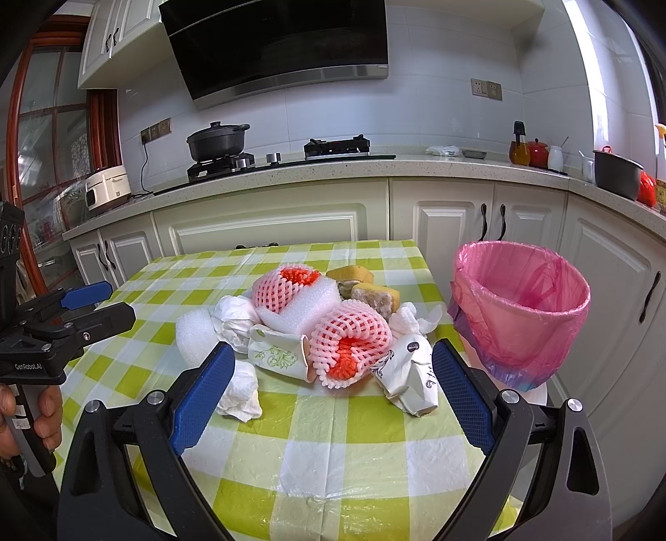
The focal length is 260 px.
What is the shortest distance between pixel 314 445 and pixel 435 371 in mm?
164

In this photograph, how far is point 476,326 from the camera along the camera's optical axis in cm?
29.3

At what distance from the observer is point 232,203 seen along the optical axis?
641 millimetres

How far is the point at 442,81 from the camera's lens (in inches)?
33.60

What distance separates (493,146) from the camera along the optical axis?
3.159 ft

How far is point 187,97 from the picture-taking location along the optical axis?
0.940 metres

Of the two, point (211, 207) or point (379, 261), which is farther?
point (211, 207)

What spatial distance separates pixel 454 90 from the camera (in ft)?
2.837

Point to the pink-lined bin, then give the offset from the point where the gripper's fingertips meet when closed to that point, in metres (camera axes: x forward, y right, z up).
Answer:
(520, 308), offset (0.102, 0.208, -0.001)

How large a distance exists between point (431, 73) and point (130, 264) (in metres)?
1.528

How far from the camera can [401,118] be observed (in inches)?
38.28

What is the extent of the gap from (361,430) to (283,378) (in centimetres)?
11.3

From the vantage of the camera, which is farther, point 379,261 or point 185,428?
point 379,261

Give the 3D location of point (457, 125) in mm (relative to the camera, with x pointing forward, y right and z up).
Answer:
(948, 572, 699)

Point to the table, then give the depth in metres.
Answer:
[358, 454], 0.191 metres

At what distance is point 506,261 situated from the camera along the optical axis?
0.408 metres

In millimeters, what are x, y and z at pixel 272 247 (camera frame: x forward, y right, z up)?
(665, -165, 74)

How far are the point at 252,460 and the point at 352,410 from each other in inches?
4.49

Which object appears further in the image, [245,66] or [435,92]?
[435,92]
